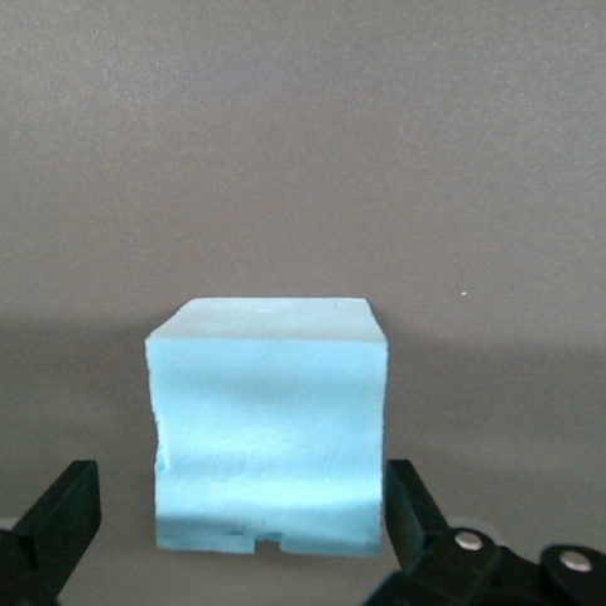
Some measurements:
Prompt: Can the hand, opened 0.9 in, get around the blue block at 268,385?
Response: nope

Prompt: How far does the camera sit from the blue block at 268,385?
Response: 12 cm

